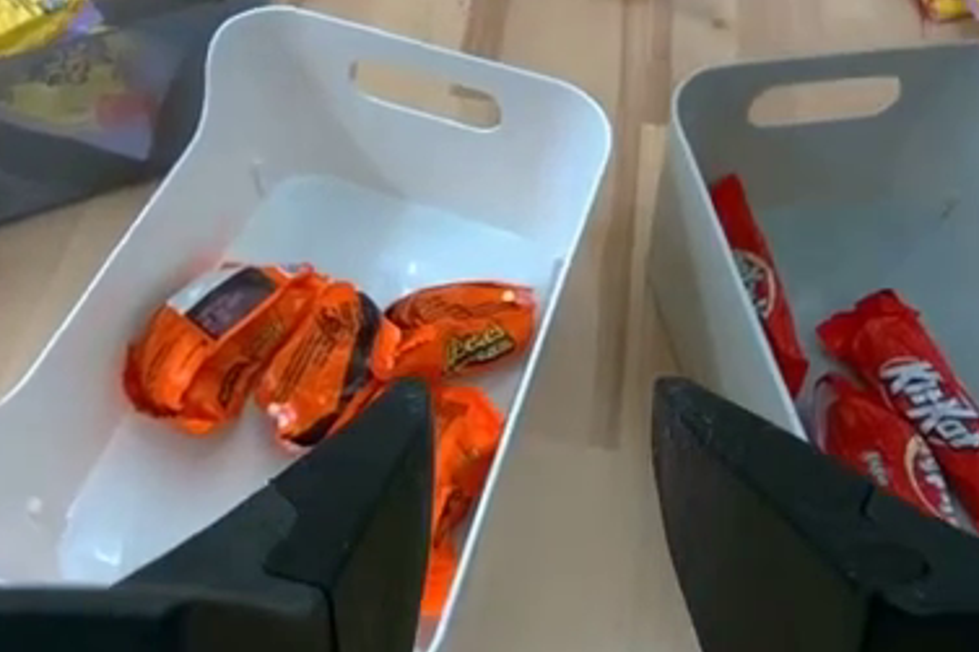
For the white tray at pixel (x=50, y=489) to get to the orange-wrapped candy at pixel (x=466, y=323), it must be dragged across the image to the right.
Toward the white tray at pixel (x=50, y=489), the orange-wrapped candy must move in the image in this vertical direction: down.
